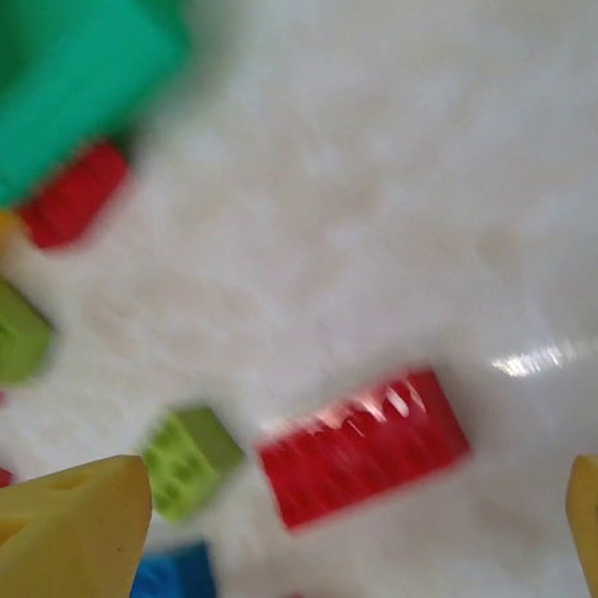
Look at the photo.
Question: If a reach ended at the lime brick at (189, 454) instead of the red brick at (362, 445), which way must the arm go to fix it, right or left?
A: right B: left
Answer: A: right

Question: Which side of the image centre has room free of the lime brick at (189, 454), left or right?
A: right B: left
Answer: A: right

